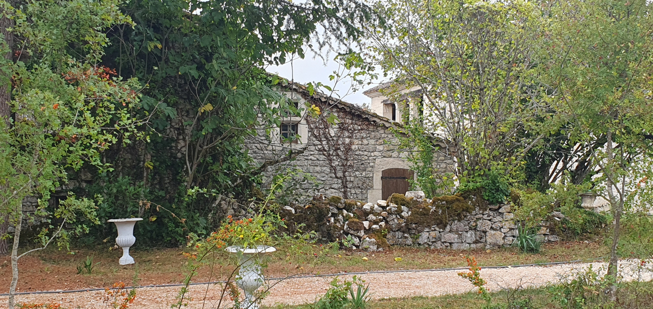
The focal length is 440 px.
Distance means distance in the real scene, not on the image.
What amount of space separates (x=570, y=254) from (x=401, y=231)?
2.98m

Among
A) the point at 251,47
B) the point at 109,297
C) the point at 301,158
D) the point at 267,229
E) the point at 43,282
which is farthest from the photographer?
the point at 301,158

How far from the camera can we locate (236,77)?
24.8 feet

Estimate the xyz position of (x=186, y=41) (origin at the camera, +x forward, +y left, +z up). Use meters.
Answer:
(7.00, 2.23, 1.79)

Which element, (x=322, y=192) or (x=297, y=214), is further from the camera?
(x=322, y=192)

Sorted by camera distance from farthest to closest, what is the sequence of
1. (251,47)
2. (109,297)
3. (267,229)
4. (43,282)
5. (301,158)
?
(301,158)
(251,47)
(43,282)
(109,297)
(267,229)

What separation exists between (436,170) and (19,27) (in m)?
8.36

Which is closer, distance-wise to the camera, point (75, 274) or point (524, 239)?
point (75, 274)

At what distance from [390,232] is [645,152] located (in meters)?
4.83

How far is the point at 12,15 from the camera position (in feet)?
12.7

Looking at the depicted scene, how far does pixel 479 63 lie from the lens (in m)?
8.84

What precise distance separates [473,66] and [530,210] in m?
4.85

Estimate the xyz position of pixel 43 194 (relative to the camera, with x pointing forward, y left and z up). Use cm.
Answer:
(329, 211, -30)

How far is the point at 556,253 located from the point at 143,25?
812 cm

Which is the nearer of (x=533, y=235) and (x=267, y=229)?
(x=267, y=229)

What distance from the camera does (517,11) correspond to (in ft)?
28.3

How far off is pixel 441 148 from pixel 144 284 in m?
9.02

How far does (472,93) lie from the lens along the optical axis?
29.5 ft

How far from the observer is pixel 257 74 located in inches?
320

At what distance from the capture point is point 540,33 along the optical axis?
25.3 feet

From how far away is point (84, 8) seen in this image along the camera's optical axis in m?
3.77

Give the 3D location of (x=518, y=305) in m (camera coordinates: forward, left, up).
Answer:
(4.04, -1.76, -1.38)

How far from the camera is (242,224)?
134 inches
